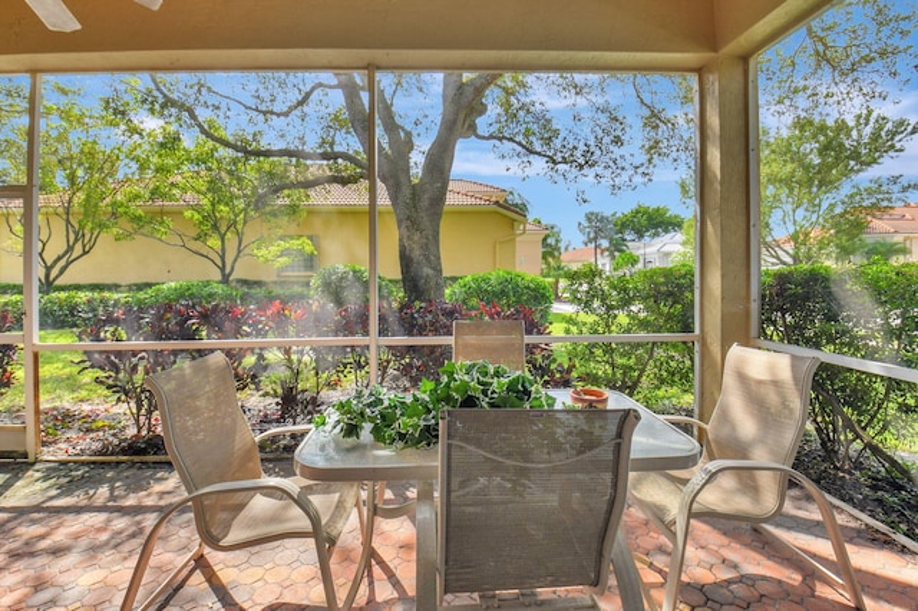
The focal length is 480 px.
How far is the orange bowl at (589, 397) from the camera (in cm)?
209.6
